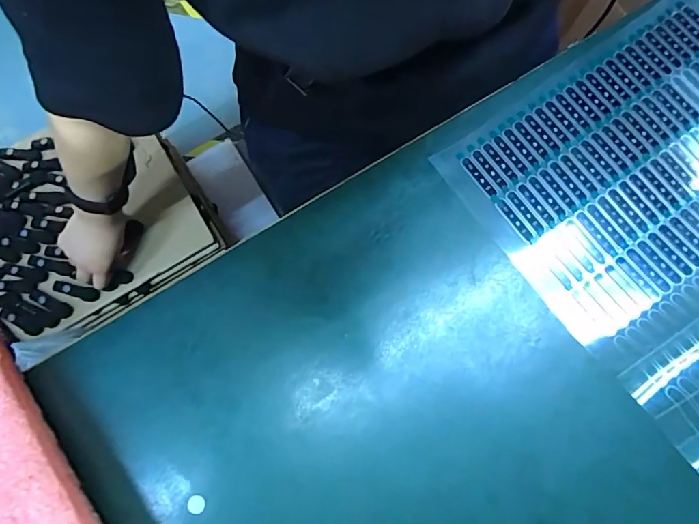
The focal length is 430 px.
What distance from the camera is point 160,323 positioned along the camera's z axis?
276 mm

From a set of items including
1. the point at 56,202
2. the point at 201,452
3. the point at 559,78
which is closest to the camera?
the point at 201,452

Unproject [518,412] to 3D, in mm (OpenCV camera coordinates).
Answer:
(102, 91, 260)

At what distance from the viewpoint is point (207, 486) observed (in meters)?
0.27

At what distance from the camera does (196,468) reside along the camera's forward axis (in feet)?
0.88

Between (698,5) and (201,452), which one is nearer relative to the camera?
(201,452)

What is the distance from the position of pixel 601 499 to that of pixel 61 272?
0.66m

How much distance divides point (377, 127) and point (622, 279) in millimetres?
205

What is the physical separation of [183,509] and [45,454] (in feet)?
0.27

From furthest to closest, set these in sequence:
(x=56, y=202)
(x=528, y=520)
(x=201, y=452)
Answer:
(x=56, y=202)
(x=201, y=452)
(x=528, y=520)

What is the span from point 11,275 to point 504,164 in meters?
0.69

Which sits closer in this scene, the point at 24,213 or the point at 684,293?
the point at 684,293

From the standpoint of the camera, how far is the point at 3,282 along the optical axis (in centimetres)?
59.8

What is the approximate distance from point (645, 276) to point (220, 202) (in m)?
0.87

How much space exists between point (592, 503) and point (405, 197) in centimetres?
21.0

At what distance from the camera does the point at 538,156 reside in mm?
287

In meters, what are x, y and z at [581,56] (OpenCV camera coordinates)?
(0.163, -0.145, 0.302)

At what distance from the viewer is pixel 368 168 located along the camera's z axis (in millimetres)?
291

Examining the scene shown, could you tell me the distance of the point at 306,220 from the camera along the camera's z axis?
0.29 m

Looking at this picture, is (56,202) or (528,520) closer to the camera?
(528,520)

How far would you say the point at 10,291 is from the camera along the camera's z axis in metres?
0.60

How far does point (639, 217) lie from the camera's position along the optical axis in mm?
276

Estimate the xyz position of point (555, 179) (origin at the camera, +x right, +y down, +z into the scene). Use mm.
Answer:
(136, -55, 285)
